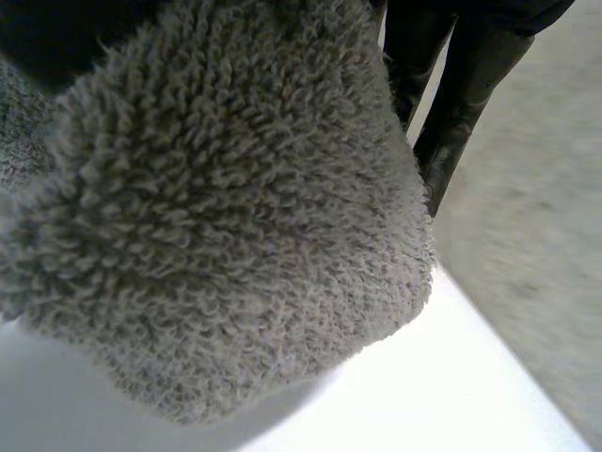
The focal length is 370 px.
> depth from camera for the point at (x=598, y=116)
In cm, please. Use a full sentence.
Relative to the camera, the point at (x=598, y=116) sits at a depth of 48.7 centimetres.
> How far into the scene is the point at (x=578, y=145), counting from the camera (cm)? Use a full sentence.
The camera sees the point at (x=578, y=145) at a depth of 49.7 centimetres.
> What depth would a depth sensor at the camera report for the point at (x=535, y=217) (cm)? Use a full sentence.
Seen from the camera, the point at (x=535, y=217) lies at a depth of 52.1 centimetres.
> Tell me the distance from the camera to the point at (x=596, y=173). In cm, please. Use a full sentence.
In camera coordinates, the point at (x=596, y=173) has a depth of 48.5 centimetres.
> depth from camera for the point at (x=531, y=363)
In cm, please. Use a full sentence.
The estimated depth of the point at (x=531, y=363) from the camera is 51.3 centimetres.
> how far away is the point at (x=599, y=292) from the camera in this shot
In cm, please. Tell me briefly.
The camera depth at the point at (x=599, y=292) is 47.6 centimetres.
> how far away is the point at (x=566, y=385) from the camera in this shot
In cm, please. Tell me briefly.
The point at (x=566, y=385) is at a depth of 49.1 centimetres.
